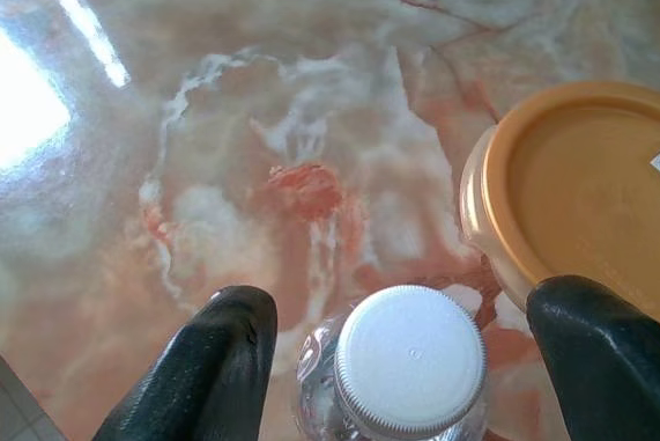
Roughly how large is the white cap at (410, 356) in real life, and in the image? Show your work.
Physical size: about 2.9 cm
Endpoints: (410, 286), (410, 439)
Size in the image = 439 - 286 = 153 px
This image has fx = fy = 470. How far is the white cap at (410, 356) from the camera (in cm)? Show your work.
Depth = focal length * physical size / size in the image = 470 * 2.9 / 153 = 8.9 cm
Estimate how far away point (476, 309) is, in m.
0.239
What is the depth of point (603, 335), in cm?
7.5
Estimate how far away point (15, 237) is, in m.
0.239
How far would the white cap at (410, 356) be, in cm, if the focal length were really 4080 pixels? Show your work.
Depth = focal length * physical size / size in the image = 4080 * 2.9 / 153 = 77.3 cm
